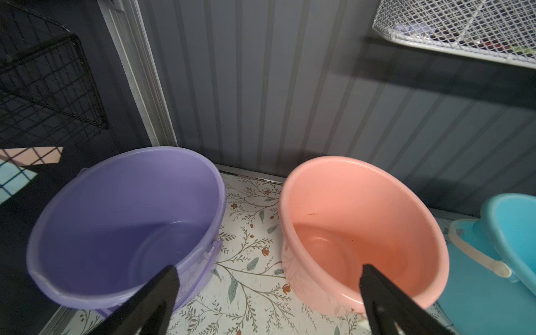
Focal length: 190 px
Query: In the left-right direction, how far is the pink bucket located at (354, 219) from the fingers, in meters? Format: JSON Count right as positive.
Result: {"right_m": 0.174}
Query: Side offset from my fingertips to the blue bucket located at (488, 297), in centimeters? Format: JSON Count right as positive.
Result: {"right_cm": 32.2}
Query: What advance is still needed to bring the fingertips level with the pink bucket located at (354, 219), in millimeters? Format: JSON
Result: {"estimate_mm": 229}
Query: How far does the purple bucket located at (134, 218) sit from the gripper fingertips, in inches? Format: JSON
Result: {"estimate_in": 13.6}
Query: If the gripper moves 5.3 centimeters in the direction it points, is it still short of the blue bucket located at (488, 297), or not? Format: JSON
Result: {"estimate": true}
